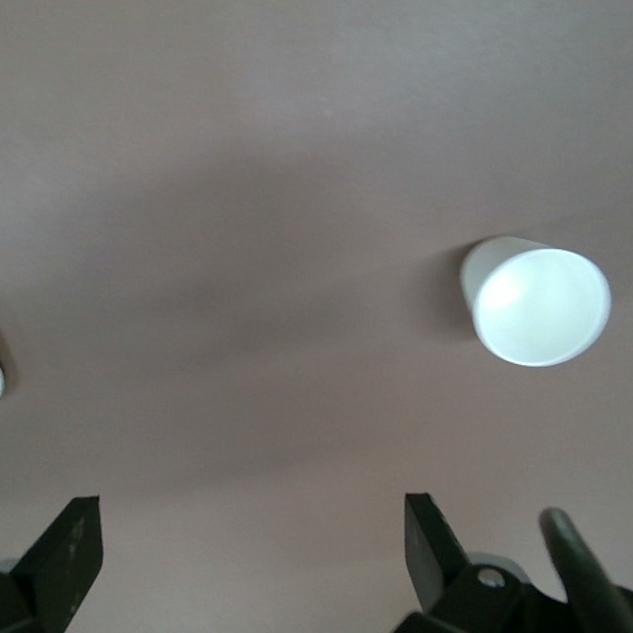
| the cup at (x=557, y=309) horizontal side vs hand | right |
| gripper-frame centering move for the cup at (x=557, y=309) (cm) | right by 19, up by 4 |
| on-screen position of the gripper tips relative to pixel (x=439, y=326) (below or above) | below |
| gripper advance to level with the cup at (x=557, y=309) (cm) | 17 |
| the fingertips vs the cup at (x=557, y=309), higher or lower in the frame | lower |
